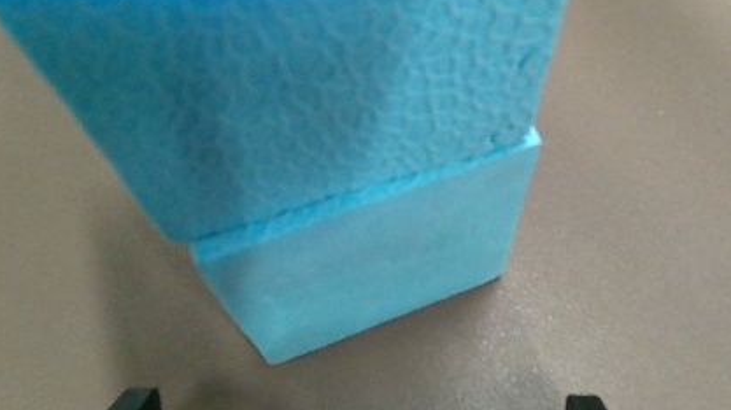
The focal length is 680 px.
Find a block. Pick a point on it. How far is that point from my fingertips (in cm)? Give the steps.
Where the fingertips would meet: at (371, 409), depth: about 16.4 cm
Block: at (312, 277), depth: about 12.5 cm
Forward = object depth - fingertip depth = 12.5 - 16.4 = -3.9 cm
Right of the fingertips: about -0.8 cm
Down from the fingertips: about -3.9 cm
Straight-line distance = sqrt(forward^2 + right^2 + down^2) = sqrt((-3.9)^2 + (-0.8)^2 + (-3.9)^2) = 5.6 cm
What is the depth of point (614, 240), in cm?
17.4
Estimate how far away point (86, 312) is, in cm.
16.2
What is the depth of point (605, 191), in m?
0.181
